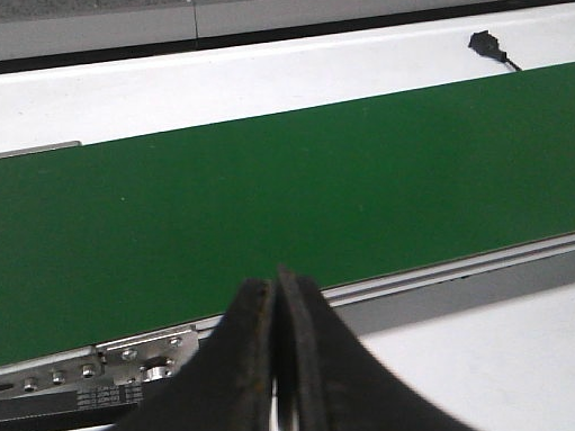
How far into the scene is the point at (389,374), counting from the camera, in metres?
It's roughly 0.080 metres from the lens.
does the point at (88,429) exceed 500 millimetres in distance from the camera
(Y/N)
N
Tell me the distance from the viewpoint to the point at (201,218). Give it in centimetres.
Roughly 34.2 centimetres from the viewpoint.
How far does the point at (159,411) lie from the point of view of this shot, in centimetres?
Its depth is about 6.9 centimetres.
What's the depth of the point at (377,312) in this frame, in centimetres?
That's 35.3 centimetres.
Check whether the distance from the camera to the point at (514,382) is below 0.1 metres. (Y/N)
N
